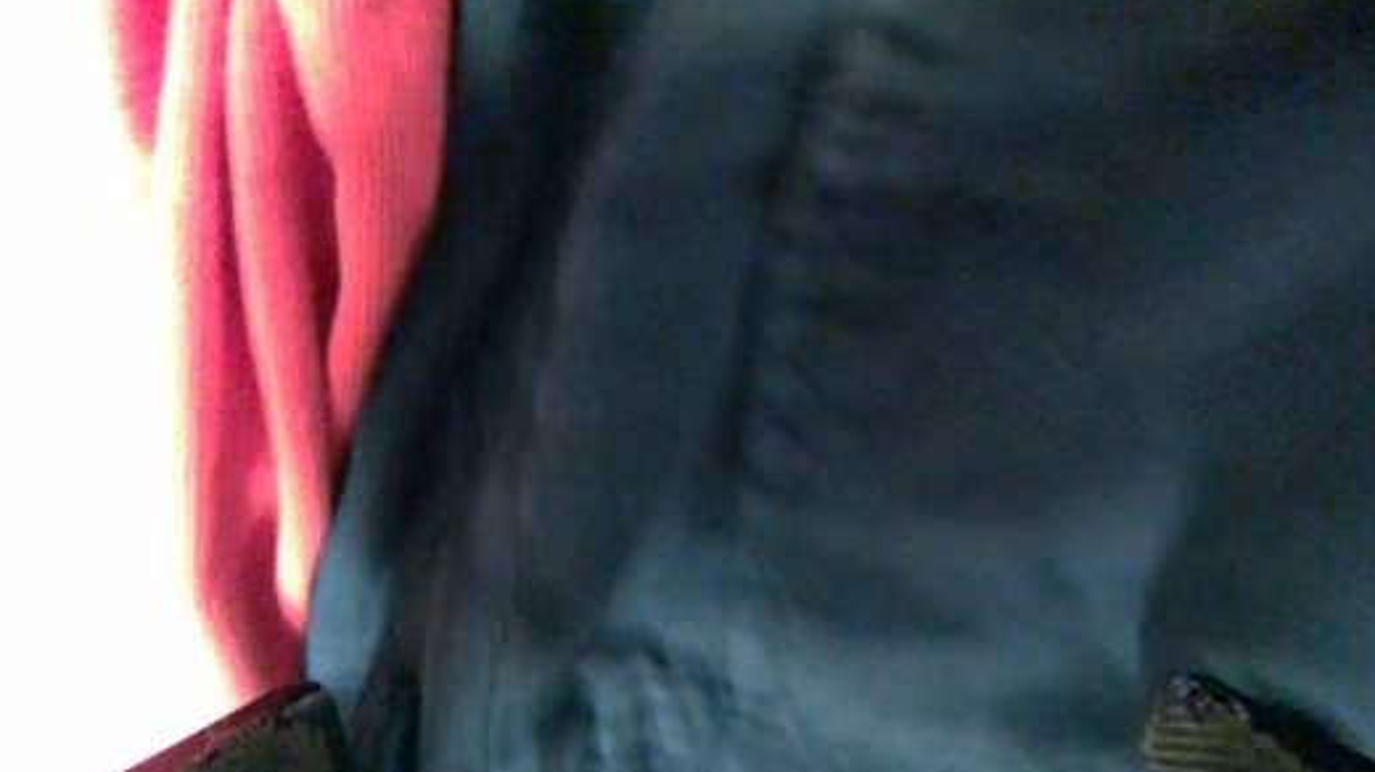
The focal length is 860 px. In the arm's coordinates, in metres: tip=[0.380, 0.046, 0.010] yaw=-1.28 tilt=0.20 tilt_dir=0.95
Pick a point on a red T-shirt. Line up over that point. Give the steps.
Red T-shirt: at (294, 260)
Going straight down, the gripper lands at: (756, 652)
Error right in the picture: about -0.045 m
Error up in the picture: about 0.050 m
Picture right, in the arm's axes = (cos(yaw), sin(yaw)) = (cos(-1.28), sin(-1.28)) = (0.287, -0.958)
Picture up, in the arm's axes = (-sin(yaw), cos(yaw)) = (0.958, 0.287)
Move = error right * picture right + error up * picture up = -0.045 * (0.287, -0.958) + 0.050 * (0.958, 0.287) = (0.035, 0.057) m
Target = tip + move = (0.380, 0.046) + (0.035, 0.057) = (0.415, 0.103) m
Distance to move = sqrt(0.035^2 + 0.057^2) = 0.067 m
Lined up to begin with (within 0.02 m)? 0.067 >= 0.02, so no
